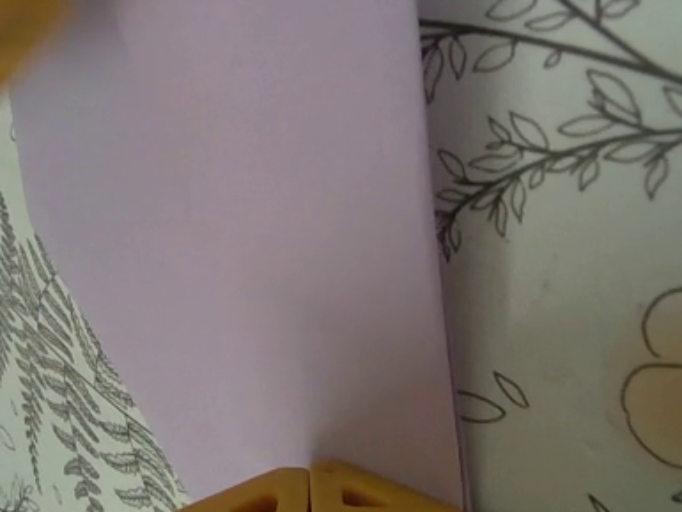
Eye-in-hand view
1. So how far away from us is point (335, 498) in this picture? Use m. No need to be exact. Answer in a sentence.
The camera is separated from point (335, 498) by 0.08 metres.
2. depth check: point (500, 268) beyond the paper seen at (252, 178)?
No.
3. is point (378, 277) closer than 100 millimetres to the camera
Yes.
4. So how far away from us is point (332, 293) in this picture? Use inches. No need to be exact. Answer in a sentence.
The distance between the lens and point (332, 293) is 3 inches.
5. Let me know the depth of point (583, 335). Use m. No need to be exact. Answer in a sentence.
Point (583, 335) sits 0.07 metres from the camera.
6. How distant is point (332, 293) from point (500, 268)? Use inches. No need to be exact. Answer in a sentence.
The vector from point (500, 268) to point (332, 293) has a length of 1 inch.
